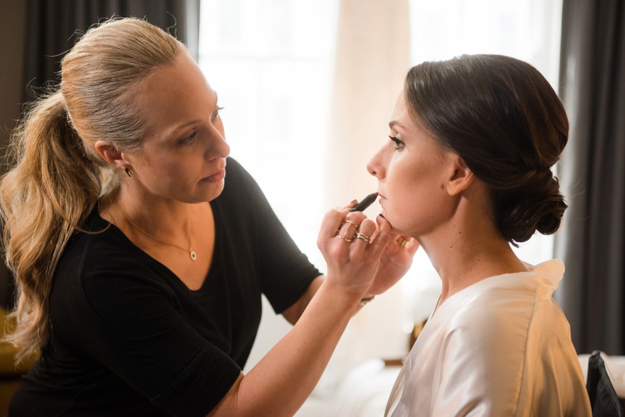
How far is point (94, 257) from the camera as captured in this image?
1192 mm

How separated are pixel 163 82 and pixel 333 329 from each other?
576 mm

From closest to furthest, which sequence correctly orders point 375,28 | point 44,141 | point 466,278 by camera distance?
point 466,278, point 44,141, point 375,28

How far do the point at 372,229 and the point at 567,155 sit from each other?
7.78 ft

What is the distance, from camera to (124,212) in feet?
4.31

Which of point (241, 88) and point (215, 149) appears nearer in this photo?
point (215, 149)

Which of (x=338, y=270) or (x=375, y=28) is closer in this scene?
(x=338, y=270)

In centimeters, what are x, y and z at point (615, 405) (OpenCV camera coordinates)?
(51, 33, 101)

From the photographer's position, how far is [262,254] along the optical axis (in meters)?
1.54

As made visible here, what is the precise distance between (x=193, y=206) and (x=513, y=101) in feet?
2.70

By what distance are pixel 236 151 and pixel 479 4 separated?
4.99ft

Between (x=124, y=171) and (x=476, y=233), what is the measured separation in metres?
0.75

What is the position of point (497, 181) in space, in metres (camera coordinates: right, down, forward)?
(0.32, -0.05, 1.04)

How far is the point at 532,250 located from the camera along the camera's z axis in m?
3.29

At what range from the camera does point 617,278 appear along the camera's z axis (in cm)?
311

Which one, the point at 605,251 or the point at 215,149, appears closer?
the point at 215,149

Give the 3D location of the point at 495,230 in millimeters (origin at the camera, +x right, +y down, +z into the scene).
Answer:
(335, 40, 1091)

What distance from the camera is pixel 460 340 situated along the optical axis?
93cm

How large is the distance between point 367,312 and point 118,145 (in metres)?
2.18

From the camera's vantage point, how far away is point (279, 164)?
3.22 meters

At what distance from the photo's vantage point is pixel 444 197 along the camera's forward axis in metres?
1.09

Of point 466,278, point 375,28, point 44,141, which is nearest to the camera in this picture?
point 466,278

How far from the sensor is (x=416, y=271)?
3223mm
